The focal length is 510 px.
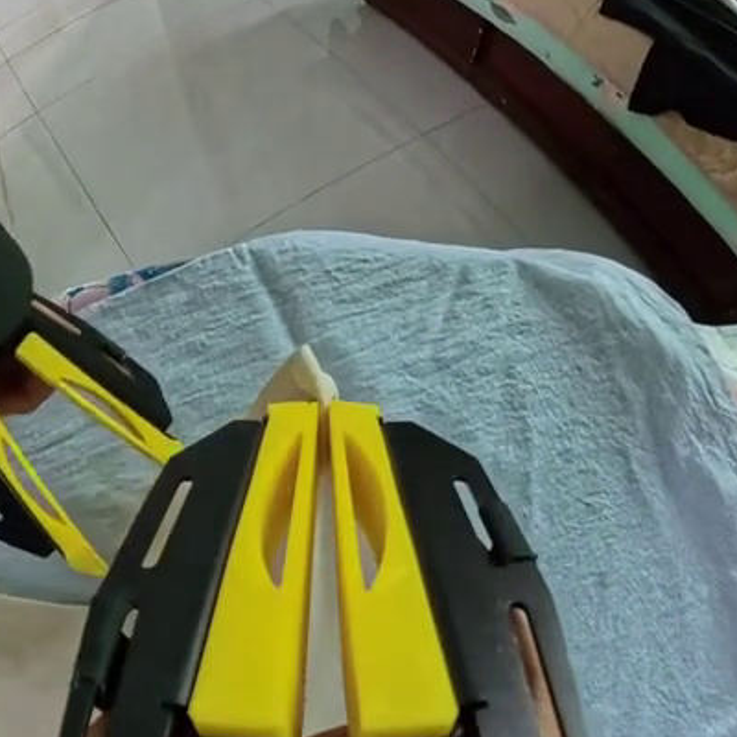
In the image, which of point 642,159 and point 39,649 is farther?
point 642,159

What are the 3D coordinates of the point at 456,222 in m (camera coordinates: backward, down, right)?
(-1.650, -0.482, 0.288)

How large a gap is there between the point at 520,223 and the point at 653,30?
29.33 inches

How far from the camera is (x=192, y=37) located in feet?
6.091

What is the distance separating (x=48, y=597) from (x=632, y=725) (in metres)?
0.564

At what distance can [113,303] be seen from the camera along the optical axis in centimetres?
43.6

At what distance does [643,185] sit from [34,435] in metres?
1.710

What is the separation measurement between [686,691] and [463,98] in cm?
194.9

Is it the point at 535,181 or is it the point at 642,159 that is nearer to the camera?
the point at 642,159

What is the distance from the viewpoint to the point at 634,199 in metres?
1.539

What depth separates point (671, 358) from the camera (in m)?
0.461

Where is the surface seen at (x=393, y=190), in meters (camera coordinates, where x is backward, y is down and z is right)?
(-1.667, -0.592, 0.087)

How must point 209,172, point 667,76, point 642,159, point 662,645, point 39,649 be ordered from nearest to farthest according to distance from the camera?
point 39,649 < point 662,645 < point 667,76 < point 642,159 < point 209,172

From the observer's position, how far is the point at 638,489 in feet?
1.464

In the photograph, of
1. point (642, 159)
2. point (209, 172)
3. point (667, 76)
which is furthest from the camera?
point (209, 172)

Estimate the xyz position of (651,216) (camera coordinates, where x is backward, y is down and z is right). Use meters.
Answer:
(-1.522, -0.512, 0.922)

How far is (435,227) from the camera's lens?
5.375 ft

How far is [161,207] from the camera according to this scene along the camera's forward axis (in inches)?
63.35

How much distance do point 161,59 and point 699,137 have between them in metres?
1.940

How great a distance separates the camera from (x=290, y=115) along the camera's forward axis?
174.3 centimetres

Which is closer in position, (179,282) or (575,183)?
(179,282)

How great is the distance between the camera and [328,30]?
1889 mm

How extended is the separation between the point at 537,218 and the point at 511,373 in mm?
1390
